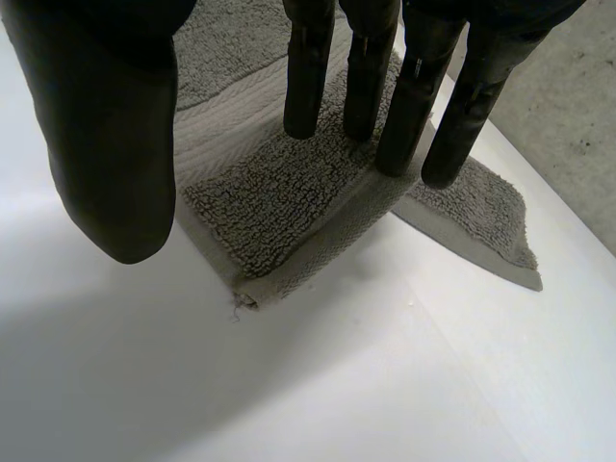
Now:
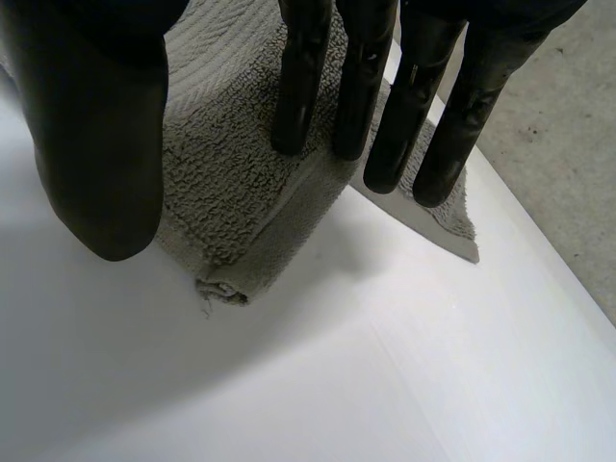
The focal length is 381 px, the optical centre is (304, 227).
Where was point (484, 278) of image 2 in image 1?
[548, 305]
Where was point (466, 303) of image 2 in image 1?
[534, 332]
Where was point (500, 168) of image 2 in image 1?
[552, 182]
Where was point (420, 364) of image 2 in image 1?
[500, 391]
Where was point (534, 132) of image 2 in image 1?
[587, 144]
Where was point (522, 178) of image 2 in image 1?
[576, 190]
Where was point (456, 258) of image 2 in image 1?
[519, 288]
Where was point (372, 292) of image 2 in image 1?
[455, 330]
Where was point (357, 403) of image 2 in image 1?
[455, 426]
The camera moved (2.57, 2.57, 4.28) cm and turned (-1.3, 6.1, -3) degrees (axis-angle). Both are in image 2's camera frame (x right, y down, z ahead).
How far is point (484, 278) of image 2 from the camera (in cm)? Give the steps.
Same point in image 1: (548, 305)
Lens distortion: small
Corrected for the turn = (548, 305) rotated by (1.3, -6.1, 3) degrees = (490, 303)
Parallax in y = 303 - 278 = 25 px
Pixels from centre = 303 - 227 = 76 px
Depth = (focal length * move down - pixels from centre * move ahead) / parallax = (381 * 2.57 - 76 * 4.28) / 25 = (979.17 - 325.28) / 25 = 653.89 / 25 = 26.2 cm
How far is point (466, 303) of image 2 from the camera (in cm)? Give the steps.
Same point in image 1: (534, 332)
Lens distortion: small
Corrected for the turn = (534, 332) rotated by (1.3, -6.1, 3) degrees = (476, 327)
Parallax in y = 327 - 303 = 24 px
Pixels from centre = 327 - 227 = 100 px
Depth = (focal length * move down - pixels from centre * move ahead) / parallax = (381 * 2.57 - 100 * 4.28) / 24 = (979.17 - 428) / 24 = 551.17 / 24 = 23.0 cm
